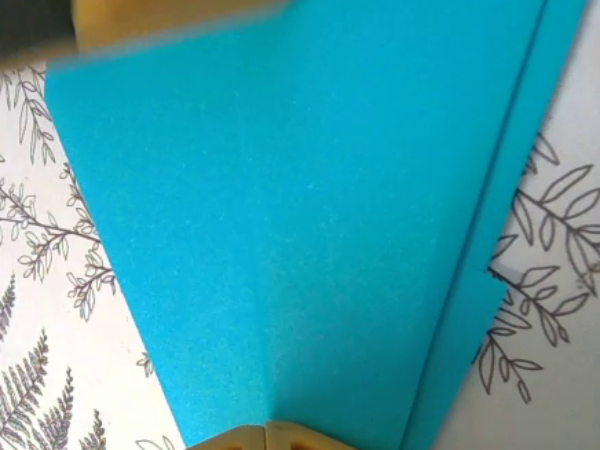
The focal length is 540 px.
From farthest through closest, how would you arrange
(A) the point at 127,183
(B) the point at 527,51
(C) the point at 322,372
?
(A) the point at 127,183 > (C) the point at 322,372 > (B) the point at 527,51

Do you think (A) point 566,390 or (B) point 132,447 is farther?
(B) point 132,447

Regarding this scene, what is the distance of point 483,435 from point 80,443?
0.098m

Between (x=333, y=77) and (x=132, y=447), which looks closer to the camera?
(x=333, y=77)

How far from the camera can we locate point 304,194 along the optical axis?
0.277 feet

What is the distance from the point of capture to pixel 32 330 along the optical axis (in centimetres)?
13.4

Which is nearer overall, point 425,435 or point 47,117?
point 425,435

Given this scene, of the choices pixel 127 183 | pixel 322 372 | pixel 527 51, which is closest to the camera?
pixel 527 51

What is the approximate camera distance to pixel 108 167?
109 mm

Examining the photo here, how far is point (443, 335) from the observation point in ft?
0.246

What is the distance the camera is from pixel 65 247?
0.122 meters

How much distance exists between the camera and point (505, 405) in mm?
71

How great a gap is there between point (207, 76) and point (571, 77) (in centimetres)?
5.5

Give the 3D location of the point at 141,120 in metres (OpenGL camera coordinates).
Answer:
(-0.030, 0.020, -0.103)

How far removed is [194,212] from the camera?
98 millimetres

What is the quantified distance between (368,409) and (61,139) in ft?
0.280

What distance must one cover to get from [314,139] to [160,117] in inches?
1.32

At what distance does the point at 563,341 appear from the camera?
6.7 centimetres

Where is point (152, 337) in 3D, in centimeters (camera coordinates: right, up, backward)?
(-3.0, -2.3, -10.7)

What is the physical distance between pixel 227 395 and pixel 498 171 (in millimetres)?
61

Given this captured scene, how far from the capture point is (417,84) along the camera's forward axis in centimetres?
7.3

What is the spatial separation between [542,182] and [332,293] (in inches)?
1.31

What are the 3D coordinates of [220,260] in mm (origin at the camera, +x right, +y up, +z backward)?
(-14, -6, -95)
